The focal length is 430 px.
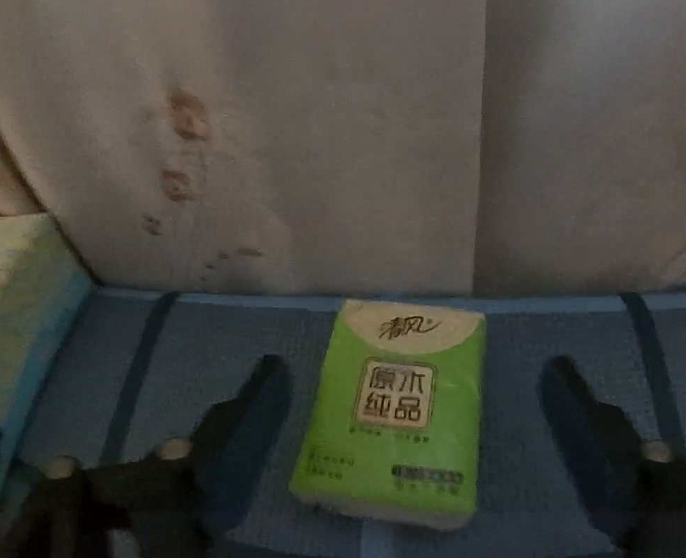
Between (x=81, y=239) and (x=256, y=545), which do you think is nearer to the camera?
(x=256, y=545)

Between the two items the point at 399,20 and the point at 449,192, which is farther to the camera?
the point at 449,192

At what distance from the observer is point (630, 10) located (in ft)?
0.24

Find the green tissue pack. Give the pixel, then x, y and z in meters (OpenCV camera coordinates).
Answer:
(401, 405), at (0.015, 0.035, 0.114)

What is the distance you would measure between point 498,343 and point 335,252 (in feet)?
0.22

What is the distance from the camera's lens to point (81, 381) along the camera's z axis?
6.38 inches

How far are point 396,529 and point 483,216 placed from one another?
10.3 cm

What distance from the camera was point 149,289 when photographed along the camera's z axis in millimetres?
194

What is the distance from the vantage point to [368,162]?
4.74 inches

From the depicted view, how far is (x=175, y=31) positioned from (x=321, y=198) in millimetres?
69

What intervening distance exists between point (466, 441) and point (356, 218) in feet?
0.25

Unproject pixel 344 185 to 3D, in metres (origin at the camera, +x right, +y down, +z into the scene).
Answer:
(0.000, -0.028, 0.130)

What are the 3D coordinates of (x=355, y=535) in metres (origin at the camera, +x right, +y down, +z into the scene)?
(0.001, 0.076, 0.114)

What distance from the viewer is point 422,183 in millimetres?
123

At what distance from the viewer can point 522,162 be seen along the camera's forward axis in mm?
116

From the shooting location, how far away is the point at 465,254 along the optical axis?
148 millimetres

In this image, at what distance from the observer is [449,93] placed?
9.8 centimetres
